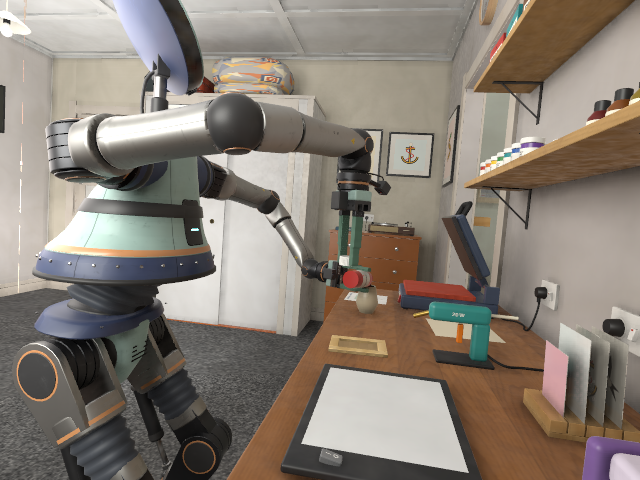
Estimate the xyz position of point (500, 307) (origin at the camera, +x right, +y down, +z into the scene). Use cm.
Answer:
(68.1, 25.5, 147.1)

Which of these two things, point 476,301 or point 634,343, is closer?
point 634,343

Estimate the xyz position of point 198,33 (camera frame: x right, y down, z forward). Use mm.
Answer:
(-1109, -1885, 3560)

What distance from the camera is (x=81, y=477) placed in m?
0.816

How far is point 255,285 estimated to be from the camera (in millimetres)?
3506

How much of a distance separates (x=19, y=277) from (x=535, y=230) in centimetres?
490.1

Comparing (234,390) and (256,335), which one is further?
(256,335)

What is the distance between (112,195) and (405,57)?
3.556 m

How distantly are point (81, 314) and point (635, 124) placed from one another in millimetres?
1025

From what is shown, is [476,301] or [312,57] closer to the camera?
[476,301]

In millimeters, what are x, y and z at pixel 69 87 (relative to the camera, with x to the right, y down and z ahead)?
(-2783, -1694, 4334)

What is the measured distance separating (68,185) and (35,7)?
1.784 meters

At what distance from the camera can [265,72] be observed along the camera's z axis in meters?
3.374

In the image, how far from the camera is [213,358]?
2.782 m

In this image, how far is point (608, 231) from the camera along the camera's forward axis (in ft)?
2.803

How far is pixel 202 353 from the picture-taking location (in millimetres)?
2861

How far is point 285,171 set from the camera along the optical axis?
134.03 inches

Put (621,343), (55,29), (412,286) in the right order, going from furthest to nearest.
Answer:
(55,29)
(412,286)
(621,343)

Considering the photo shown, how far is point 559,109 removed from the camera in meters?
1.167

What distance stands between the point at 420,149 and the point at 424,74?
705 millimetres

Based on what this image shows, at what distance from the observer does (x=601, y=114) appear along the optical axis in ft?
2.161

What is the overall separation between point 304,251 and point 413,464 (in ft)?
2.935

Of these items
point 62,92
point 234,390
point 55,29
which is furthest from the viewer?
point 62,92
